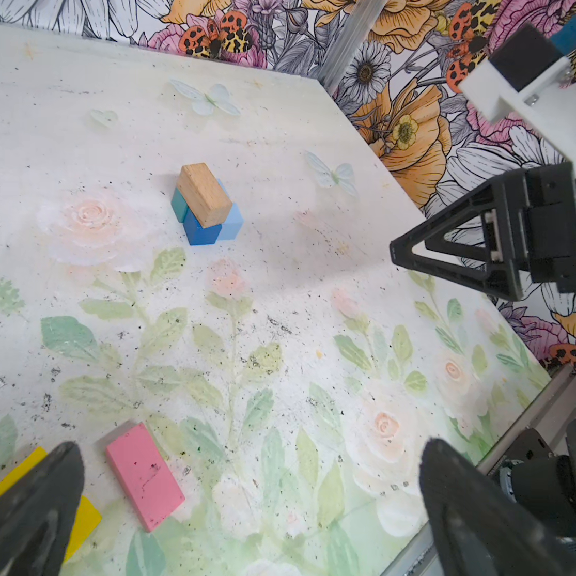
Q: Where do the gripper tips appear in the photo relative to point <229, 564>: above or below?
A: In the photo, the gripper tips are above point <229, 564>.
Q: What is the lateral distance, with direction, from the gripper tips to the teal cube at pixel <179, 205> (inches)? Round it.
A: I'd say 3 in left.
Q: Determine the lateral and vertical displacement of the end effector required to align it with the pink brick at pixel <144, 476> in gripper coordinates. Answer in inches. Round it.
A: Go 3 in left and 6 in down.
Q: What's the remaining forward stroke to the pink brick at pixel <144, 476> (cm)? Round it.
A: Looks like 9 cm.
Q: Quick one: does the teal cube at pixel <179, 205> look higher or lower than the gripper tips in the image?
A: The teal cube at pixel <179, 205> is higher in the image.
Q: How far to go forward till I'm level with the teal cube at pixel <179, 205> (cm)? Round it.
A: Roughly 32 cm.
